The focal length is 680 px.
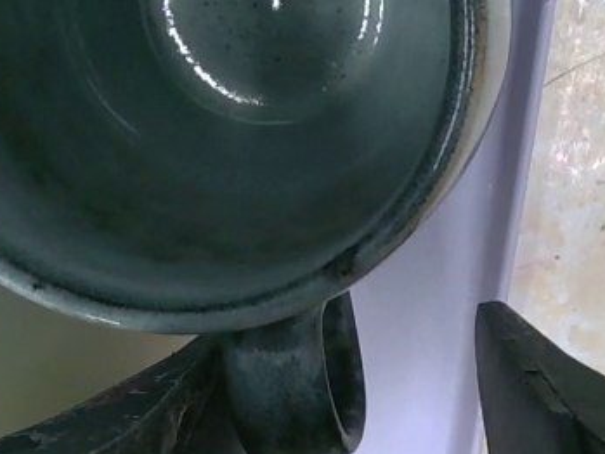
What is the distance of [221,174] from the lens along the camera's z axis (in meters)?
0.12

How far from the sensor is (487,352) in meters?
0.12

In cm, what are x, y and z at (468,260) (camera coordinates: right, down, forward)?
(4.4, 0.9, 17.7)

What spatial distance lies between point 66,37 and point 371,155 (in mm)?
53

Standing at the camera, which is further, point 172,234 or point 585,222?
point 585,222

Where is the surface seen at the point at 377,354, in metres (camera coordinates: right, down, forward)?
(0.021, 0.036, 0.191)

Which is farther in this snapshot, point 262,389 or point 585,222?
point 585,222

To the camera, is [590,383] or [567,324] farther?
[567,324]

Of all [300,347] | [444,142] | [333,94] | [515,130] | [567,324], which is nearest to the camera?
[444,142]

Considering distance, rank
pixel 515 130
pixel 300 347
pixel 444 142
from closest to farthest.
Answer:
pixel 444 142 → pixel 300 347 → pixel 515 130

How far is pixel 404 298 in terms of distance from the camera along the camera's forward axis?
0.18m

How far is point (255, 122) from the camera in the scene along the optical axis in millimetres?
131

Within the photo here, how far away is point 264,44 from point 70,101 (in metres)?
0.04

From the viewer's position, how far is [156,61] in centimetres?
12.9

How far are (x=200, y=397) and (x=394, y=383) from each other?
0.359ft

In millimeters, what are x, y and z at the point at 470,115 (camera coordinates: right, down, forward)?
(20, -13, 79)

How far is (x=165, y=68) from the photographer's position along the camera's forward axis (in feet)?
0.42

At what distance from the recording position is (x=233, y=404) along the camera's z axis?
0.11 m

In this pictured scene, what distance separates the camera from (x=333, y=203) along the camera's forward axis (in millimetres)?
114

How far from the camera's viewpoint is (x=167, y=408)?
0.299 ft

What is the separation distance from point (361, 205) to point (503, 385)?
37 millimetres

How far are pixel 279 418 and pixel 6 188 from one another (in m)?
0.05
